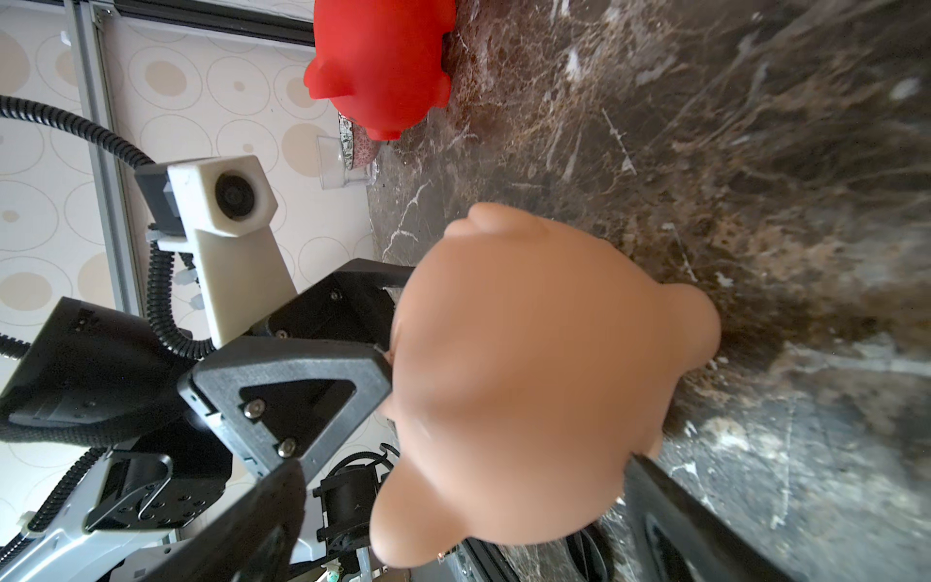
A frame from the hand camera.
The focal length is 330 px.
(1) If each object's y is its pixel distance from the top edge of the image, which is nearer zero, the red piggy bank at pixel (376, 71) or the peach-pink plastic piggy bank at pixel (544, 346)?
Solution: The red piggy bank.
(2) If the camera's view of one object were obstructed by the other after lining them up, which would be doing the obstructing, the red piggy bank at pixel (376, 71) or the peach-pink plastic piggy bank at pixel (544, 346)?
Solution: The peach-pink plastic piggy bank.
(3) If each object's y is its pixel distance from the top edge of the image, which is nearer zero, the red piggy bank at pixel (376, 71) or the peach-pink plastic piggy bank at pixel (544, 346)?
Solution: The red piggy bank.
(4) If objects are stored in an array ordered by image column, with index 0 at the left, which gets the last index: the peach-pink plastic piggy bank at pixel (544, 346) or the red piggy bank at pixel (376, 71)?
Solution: The peach-pink plastic piggy bank.
